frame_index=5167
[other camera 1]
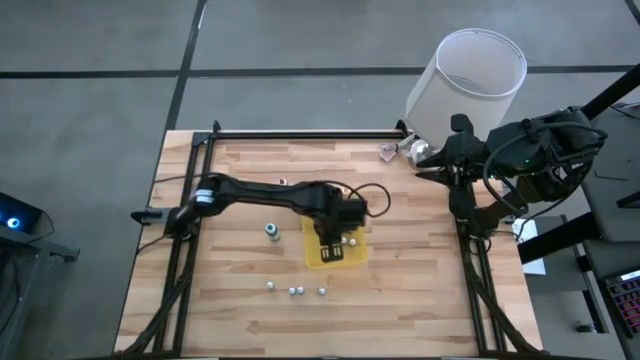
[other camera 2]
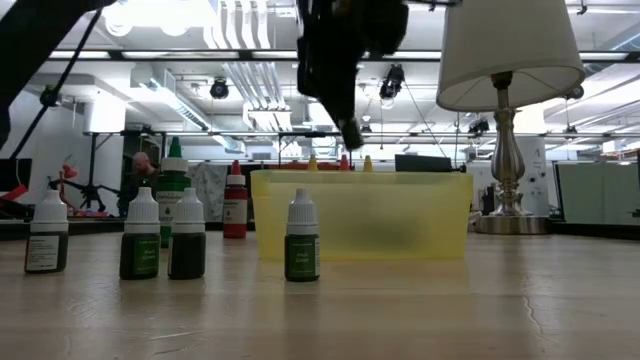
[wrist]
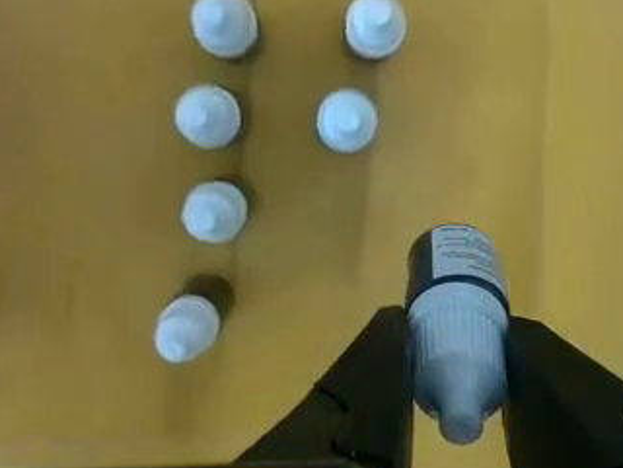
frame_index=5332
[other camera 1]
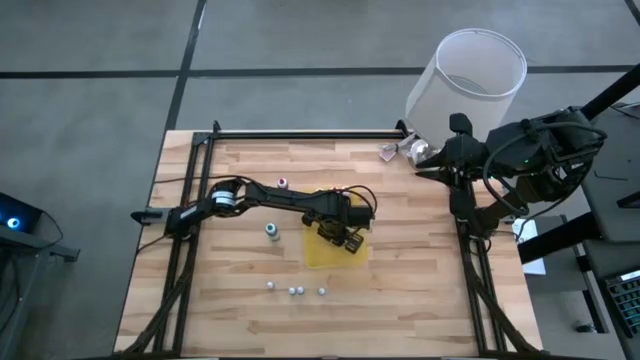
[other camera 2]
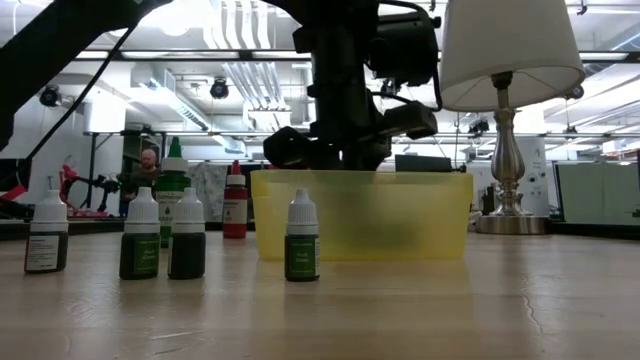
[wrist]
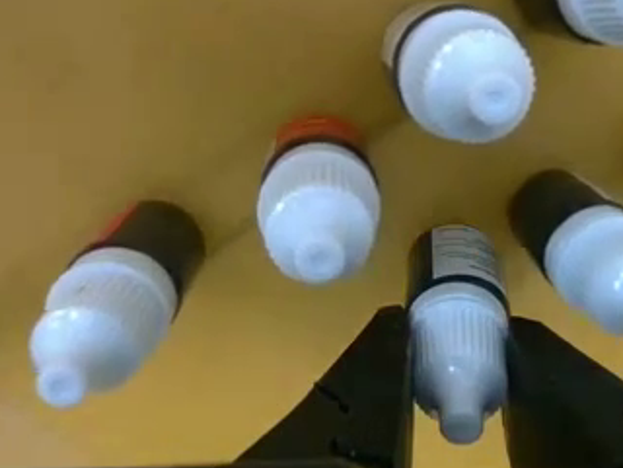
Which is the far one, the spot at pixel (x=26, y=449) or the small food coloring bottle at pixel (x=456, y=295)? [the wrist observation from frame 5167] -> spot at pixel (x=26, y=449)
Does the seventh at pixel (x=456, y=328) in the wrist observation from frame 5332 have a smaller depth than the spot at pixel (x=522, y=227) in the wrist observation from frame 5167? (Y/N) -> Y
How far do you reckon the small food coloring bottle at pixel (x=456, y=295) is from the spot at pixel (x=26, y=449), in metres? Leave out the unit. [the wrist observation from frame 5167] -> 0.203
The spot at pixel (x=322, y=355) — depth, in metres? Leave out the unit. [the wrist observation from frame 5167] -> 0.235
